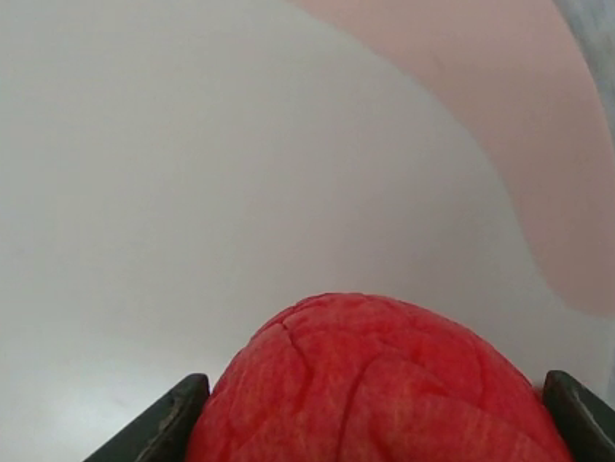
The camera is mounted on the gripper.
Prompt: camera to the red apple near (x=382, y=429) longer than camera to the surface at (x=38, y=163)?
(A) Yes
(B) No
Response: B

